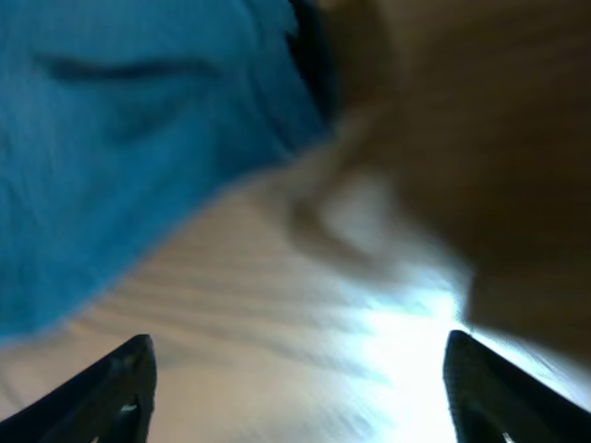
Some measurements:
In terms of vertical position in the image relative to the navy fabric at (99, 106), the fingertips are further down.
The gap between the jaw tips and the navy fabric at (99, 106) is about 5.0 inches.
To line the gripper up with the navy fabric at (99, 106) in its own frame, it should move 3.1 inches to the left and 1.8 inches up.
